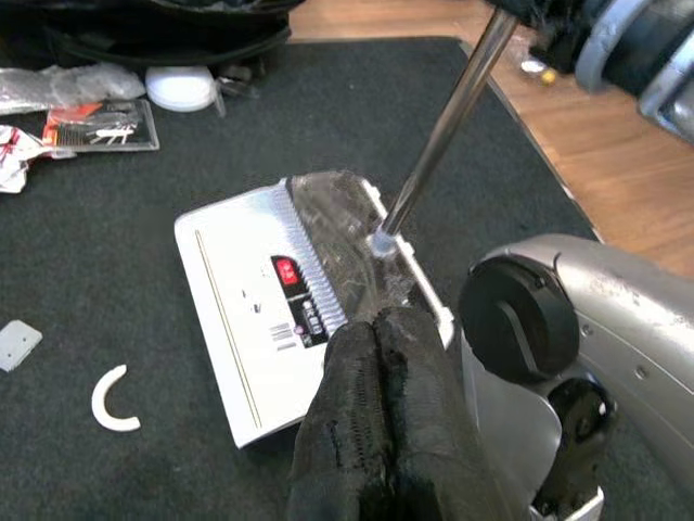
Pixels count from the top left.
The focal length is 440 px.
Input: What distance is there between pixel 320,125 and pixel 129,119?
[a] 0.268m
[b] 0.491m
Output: [a]
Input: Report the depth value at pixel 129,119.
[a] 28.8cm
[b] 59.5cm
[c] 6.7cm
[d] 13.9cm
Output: [b]
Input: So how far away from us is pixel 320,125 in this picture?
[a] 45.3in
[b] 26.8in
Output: [b]
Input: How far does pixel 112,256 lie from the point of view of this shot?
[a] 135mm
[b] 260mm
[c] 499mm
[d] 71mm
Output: [c]
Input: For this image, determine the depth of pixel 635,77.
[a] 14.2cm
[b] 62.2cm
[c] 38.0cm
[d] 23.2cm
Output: [d]
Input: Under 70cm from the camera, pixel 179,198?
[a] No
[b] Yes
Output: [b]
